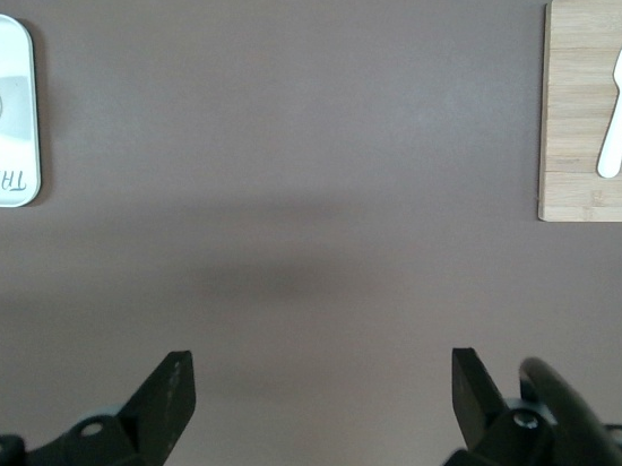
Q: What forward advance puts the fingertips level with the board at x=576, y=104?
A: 31.6 centimetres
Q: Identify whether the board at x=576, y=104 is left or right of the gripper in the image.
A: right
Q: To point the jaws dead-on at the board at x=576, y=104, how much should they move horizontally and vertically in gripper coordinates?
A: 25.5 centimetres to the right, 12.2 centimetres up
